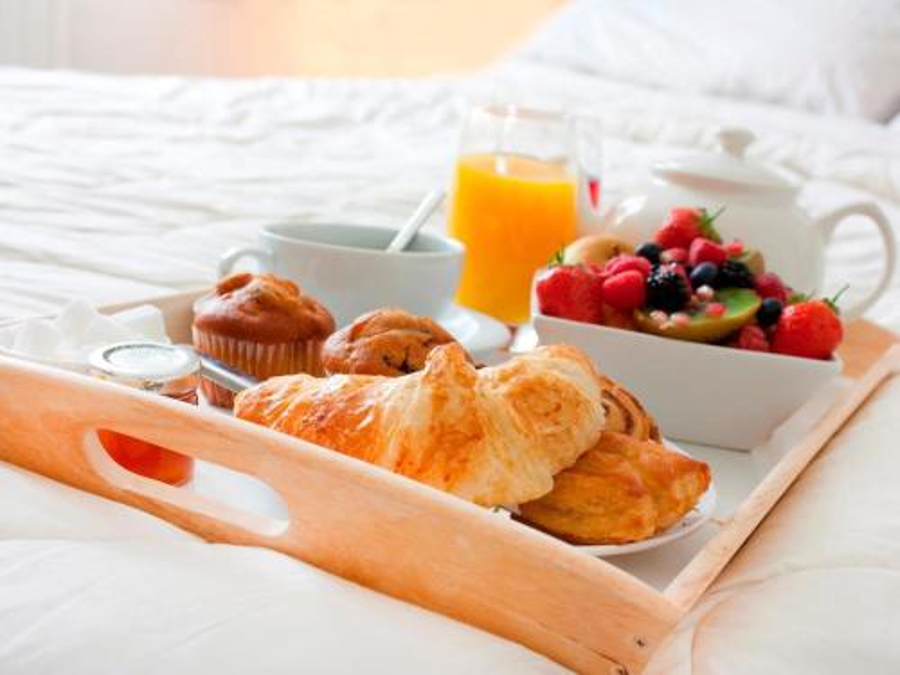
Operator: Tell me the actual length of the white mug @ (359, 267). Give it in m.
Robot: 0.115 metres
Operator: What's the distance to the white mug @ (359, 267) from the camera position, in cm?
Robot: 85.3 centimetres
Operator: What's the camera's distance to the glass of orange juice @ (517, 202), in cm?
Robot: 102.2 centimetres
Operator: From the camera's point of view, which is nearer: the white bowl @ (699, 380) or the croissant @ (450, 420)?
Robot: the croissant
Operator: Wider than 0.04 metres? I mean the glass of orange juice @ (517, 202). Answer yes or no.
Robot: yes
